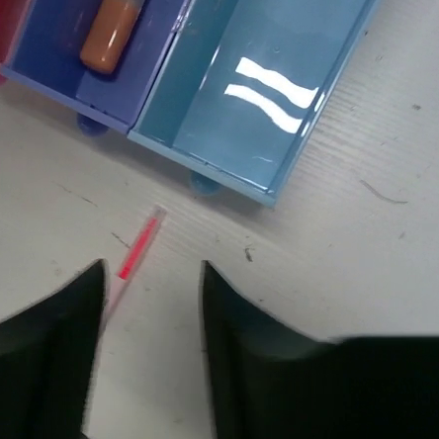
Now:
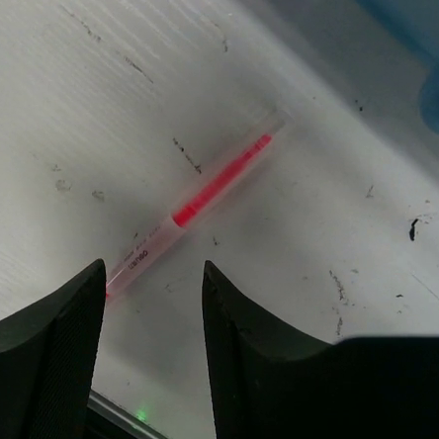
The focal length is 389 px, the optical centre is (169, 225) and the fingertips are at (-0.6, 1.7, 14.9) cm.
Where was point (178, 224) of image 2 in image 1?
[122, 278]
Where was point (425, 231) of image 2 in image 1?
[256, 254]
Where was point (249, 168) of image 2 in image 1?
[151, 238]
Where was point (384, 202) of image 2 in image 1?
[226, 242]
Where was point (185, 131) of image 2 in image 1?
[117, 227]
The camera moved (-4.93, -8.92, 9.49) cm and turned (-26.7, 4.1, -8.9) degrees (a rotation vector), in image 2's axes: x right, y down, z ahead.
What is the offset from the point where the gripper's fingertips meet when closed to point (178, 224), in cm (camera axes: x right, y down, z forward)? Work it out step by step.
In image 1: (122, 278)
Lens distortion: small
With the camera's turn undone = (122, 278) rotated by (26.7, -4.1, 8.9) degrees = (97, 81)
Shift in y = 81 - 224 = -143 px
Pixels from centre = 81 - 225 = -144 px
Depth = (focal length * move down - pixels from centre * move ahead) / shift = (389 * (-8.92) - (-144) * 9.49) / (-143) = (-3469.88 - (-1366.56)) / (-143) = -2103.32 / (-143) = 14.7 cm
Right of the camera = (x - centre x) * depth / focal length = (178 - 169) * 14.7 / 389 = 0.3 cm
Down from the camera = (y - centre y) * depth / focal length = (224 - 225) * 14.7 / 389 = 0.0 cm
From the fingertips = (right, down, depth) - fingertips = (0.3, 0.0, 14.7) - (-0.6, 1.7, 14.9) = (0.9, -1.7, -0.2) cm
Between the fingers? maybe
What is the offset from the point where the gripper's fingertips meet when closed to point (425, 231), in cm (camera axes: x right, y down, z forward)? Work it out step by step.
In image 1: (256, 254)
Lens distortion: small
With the camera's turn undone = (256, 254) rotated by (26.7, -4.1, 8.9) degrees = (241, 78)
Shift in x = 241 - 425 = -184 px
Pixels from centre = 241 - 169 = 72 px
Depth = (focal length * move right - pixels from centre * move ahead) / shift = (389 * (-4.93) - 72 * 9.49) / (-184) = (-1917.77 - 683.28) / (-184) = -2601.05 / (-184) = 14.1 cm
Right of the camera = (x - centre x) * depth / focal length = (425 - 169) * 14.1 / 389 = 9.3 cm
Down from the camera = (y - centre y) * depth / focal length = (231 - 225) * 14.1 / 389 = 0.2 cm
From the fingertips = (right, down, depth) - fingertips = (9.3, 0.2, 14.1) - (-0.6, 1.7, 14.9) = (9.9, -1.5, -0.8) cm
Between the fingers? no
